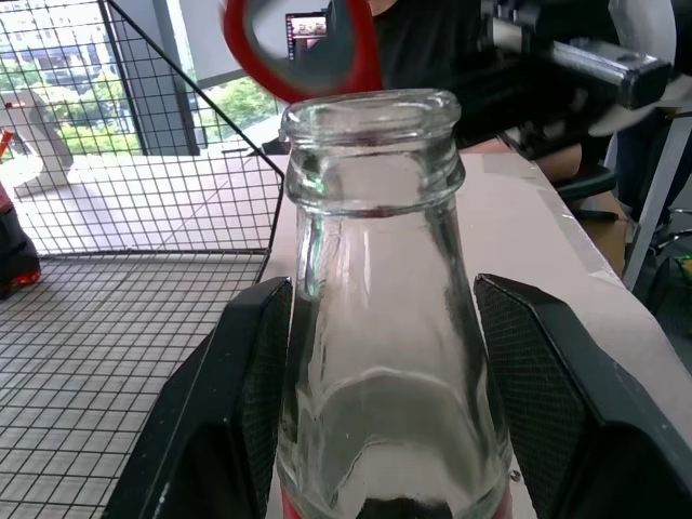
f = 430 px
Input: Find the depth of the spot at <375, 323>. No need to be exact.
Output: 8 centimetres
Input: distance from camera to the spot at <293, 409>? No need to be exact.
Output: 9 centimetres
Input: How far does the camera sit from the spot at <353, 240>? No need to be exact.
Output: 8 centimetres
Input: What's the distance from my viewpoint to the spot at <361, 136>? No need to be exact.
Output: 7 centimetres
